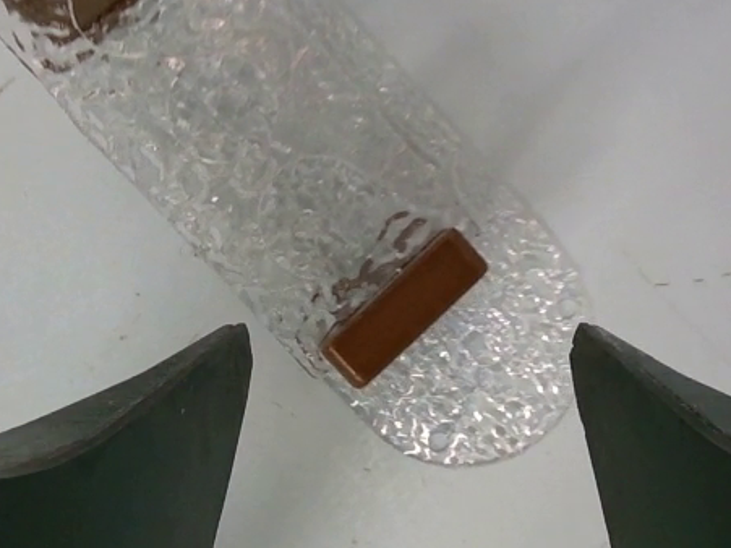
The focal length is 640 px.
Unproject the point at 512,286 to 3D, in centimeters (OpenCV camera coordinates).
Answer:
(6.7, 0.5, 28.4)

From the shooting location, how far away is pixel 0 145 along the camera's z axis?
27.2 cm

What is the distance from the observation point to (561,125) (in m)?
0.286

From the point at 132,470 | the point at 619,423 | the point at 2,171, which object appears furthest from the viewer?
the point at 2,171

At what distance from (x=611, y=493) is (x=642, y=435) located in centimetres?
2.3

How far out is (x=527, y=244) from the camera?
11.20 inches

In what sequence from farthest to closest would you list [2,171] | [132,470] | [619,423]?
[2,171]
[619,423]
[132,470]

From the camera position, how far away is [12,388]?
271 mm

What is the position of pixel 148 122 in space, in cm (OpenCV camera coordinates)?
(-9.1, -6.4, 27.4)

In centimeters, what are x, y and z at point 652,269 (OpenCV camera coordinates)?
(13.5, -0.2, 28.8)

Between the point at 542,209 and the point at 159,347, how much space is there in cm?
17.8

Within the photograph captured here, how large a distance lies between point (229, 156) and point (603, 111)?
0.562ft

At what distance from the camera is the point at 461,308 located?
0.283 meters

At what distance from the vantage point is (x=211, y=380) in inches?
4.92

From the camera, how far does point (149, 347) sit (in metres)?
0.274

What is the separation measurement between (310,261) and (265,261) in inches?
0.76

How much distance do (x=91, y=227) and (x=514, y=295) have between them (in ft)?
0.606

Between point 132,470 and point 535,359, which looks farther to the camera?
point 535,359

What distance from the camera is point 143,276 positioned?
0.274 meters

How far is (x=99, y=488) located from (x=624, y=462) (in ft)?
0.278

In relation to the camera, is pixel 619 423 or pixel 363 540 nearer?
pixel 619 423

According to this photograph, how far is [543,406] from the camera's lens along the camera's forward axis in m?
0.285
